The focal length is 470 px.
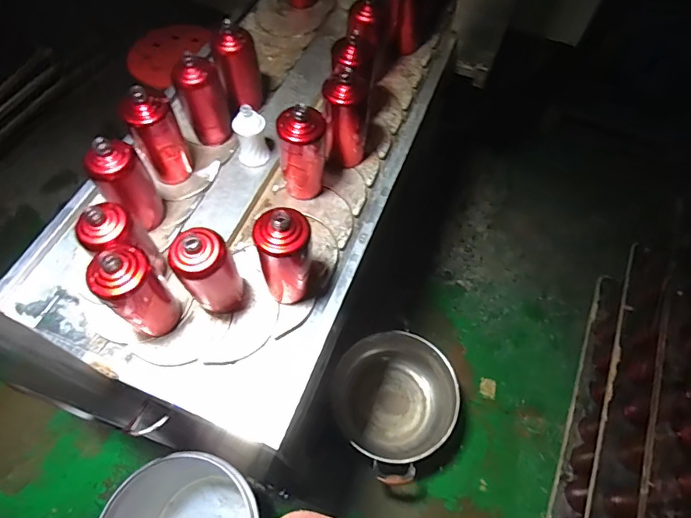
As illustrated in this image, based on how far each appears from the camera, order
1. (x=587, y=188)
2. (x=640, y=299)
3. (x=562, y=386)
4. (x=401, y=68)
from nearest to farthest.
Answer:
(x=401, y=68)
(x=640, y=299)
(x=562, y=386)
(x=587, y=188)

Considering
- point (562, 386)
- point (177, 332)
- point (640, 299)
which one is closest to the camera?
point (177, 332)

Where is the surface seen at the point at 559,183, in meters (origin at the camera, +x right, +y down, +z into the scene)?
(0.760, -0.269, 1.652)

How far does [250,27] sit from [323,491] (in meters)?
1.24

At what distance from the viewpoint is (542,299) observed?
1.62m

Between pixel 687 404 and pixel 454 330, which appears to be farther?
pixel 454 330

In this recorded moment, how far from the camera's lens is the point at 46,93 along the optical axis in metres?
1.77

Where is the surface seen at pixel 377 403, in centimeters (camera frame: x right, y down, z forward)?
(9.0, 41.3, 133.5)

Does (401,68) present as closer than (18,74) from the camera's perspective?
Yes

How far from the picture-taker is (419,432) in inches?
50.52

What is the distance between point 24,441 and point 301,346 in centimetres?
101.6

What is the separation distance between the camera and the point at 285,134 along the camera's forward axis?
2.588 ft

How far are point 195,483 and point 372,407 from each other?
20.08 inches

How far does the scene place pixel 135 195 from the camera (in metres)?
0.79

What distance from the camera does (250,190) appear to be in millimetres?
886

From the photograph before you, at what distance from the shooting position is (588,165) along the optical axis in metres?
1.59

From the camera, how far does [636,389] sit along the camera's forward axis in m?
1.12

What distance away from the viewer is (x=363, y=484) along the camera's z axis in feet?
4.26

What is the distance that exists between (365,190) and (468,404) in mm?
815

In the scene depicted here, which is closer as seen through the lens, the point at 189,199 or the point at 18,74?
the point at 189,199

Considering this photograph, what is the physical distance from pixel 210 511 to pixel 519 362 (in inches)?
38.58

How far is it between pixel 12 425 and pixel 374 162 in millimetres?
1275

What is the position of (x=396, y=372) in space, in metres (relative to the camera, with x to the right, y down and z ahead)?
(0.147, 0.328, 1.342)
